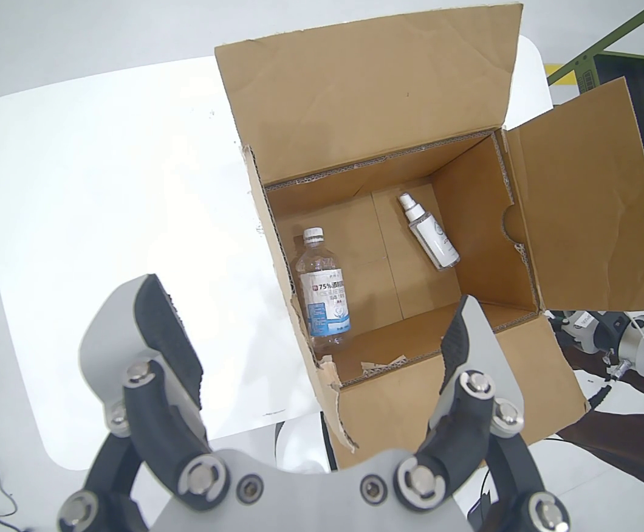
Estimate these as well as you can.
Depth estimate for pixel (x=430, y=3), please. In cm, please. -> ~125.7 cm
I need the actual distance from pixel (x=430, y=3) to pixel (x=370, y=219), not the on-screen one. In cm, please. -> ~136.2 cm
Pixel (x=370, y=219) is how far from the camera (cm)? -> ~48.8 cm
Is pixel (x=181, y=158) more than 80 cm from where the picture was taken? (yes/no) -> no
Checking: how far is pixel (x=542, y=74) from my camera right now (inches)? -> ~22.0 in
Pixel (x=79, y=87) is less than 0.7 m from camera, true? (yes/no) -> yes
